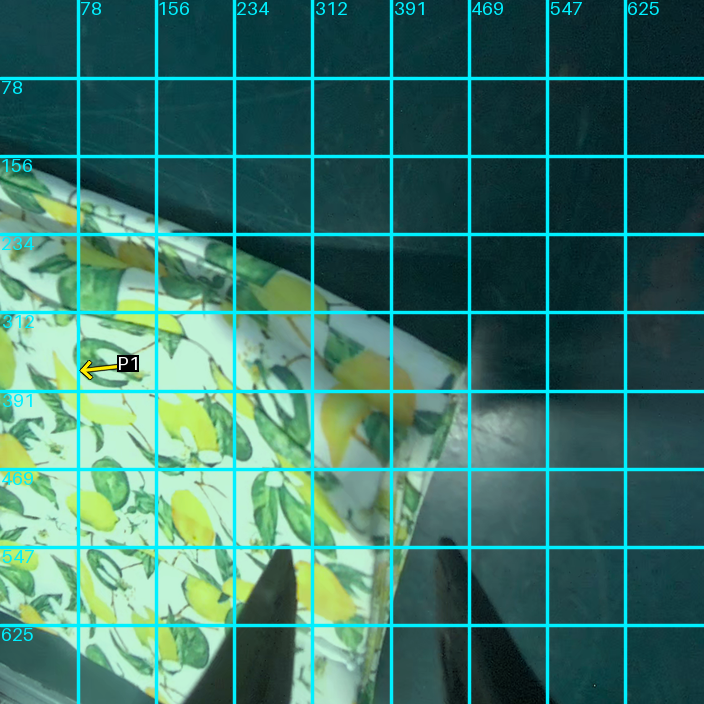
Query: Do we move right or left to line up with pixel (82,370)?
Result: Hmm, left.
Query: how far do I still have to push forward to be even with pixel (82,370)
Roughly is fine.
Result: Roughly 6 cm.
